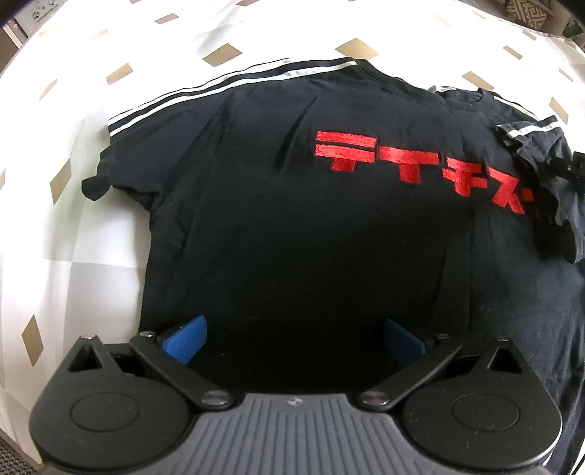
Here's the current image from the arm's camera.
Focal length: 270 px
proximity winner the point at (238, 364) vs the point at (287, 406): The point at (287, 406)
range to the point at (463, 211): 16.1 cm
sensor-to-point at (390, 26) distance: 27.4 cm
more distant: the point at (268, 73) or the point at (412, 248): The point at (268, 73)
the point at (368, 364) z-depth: 14.2 cm
